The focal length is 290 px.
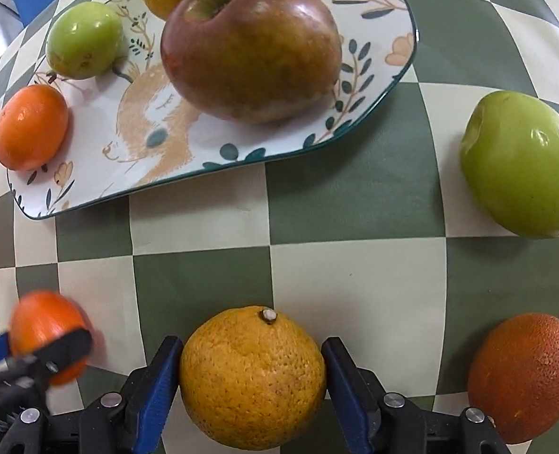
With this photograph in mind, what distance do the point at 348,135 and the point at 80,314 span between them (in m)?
0.190

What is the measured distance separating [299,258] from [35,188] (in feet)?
0.587

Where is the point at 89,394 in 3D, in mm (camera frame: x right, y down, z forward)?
(-137, 118, 152)

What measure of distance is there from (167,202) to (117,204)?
0.036m

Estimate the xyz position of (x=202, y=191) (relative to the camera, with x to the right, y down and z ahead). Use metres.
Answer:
(-0.036, -0.017, 0.136)

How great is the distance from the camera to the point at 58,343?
0.352 feet

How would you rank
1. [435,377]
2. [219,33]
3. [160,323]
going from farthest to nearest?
[160,323] → [435,377] → [219,33]

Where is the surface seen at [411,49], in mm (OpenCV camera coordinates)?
(52, -71, 90)

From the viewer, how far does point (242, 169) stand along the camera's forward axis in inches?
5.22

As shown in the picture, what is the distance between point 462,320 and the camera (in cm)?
10.7

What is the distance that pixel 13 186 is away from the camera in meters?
0.141

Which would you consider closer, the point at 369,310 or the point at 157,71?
the point at 369,310

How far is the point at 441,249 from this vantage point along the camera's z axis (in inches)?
4.40

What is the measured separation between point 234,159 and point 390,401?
95 mm

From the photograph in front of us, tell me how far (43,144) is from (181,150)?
99 mm

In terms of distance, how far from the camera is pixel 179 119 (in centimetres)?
13.3

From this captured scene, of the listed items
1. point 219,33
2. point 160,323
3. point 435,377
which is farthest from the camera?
point 160,323

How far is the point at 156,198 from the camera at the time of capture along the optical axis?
0.467ft

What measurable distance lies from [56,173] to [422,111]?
0.217 m

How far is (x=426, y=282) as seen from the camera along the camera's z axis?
11.3 centimetres

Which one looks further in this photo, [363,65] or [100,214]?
[100,214]

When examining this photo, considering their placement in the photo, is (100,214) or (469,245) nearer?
(469,245)

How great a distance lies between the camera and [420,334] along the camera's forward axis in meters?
0.111
